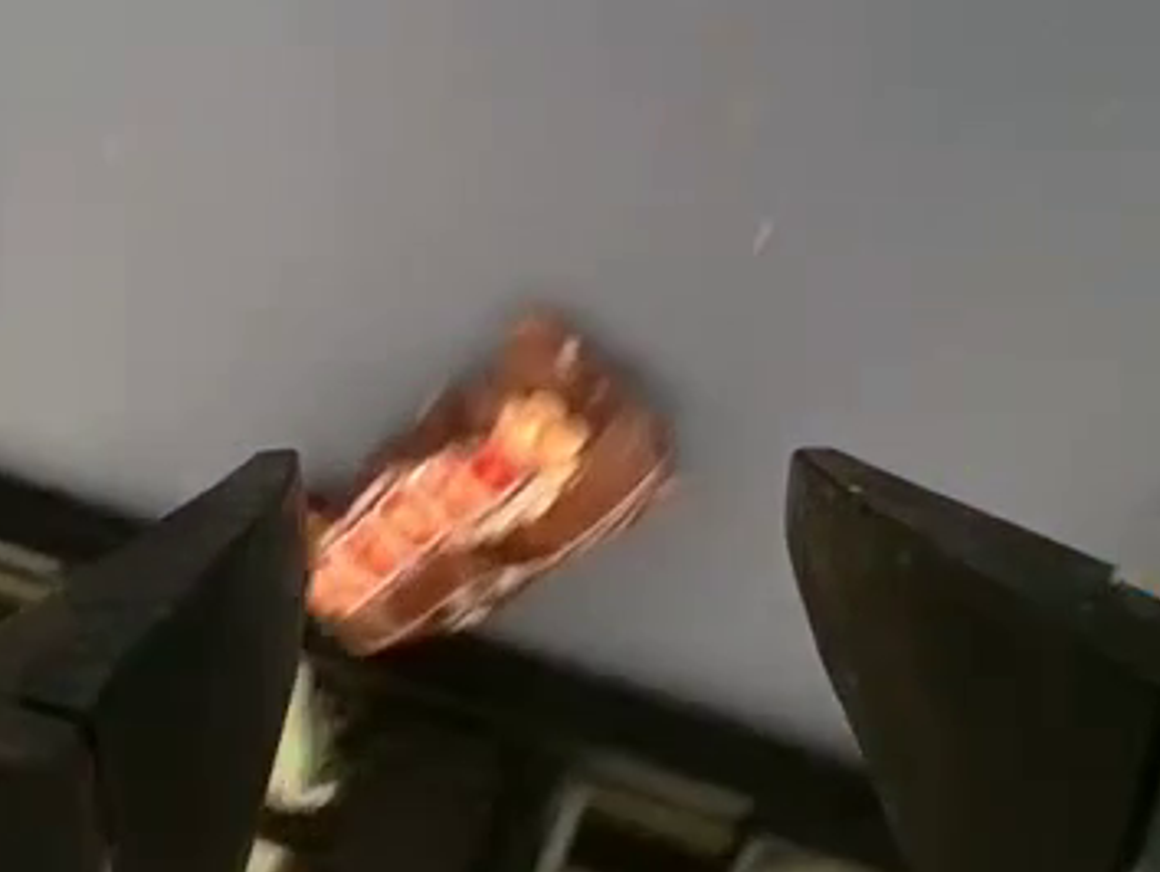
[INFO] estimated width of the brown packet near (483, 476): 1.4 inches
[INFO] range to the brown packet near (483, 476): 7.4 inches
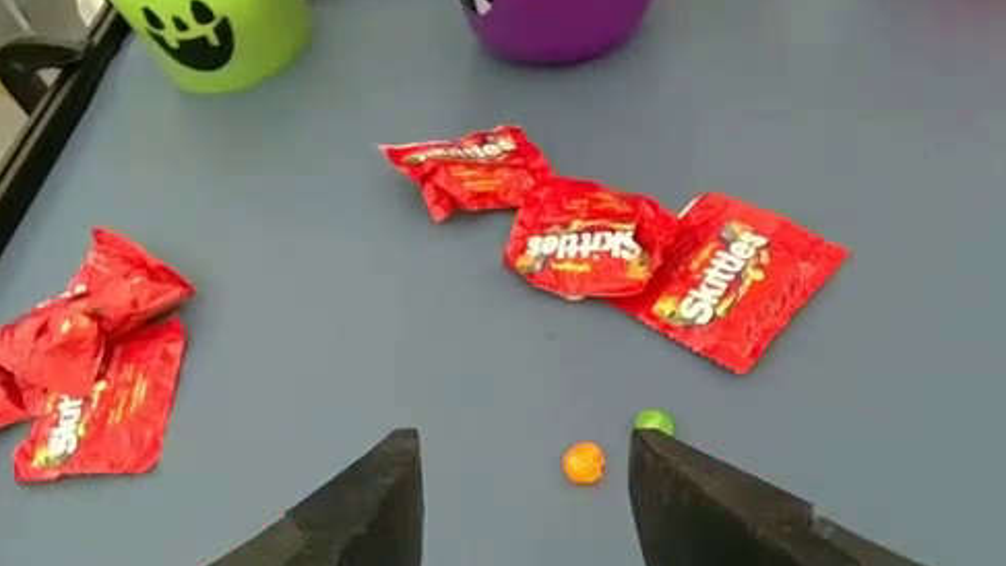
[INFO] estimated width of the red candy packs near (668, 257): 2.5 inches
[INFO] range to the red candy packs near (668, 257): 12.0 inches
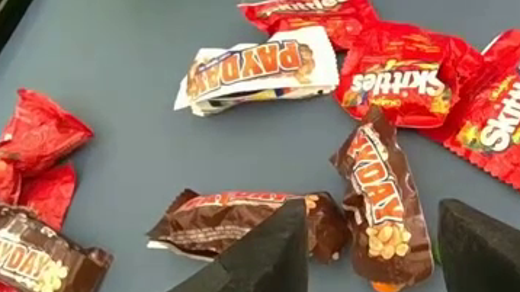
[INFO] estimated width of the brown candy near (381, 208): 1.3 inches
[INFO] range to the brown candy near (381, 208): 7.5 inches
